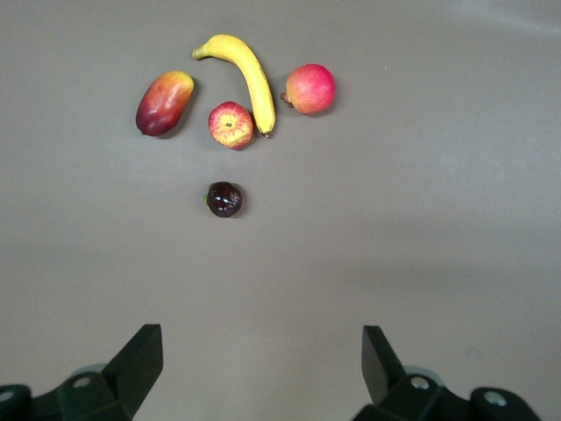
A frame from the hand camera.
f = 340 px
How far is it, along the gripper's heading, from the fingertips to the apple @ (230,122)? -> About 38.6 centimeters along the axis.
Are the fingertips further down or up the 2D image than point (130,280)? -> In the 2D image, the fingertips appear further down.
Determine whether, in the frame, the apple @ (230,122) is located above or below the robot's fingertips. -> The apple @ (230,122) appears above the robot's fingertips in the frame.
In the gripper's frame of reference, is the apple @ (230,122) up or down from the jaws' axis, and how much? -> Shift 17.4 centimeters up to line up.
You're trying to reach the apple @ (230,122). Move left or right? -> My answer: left.
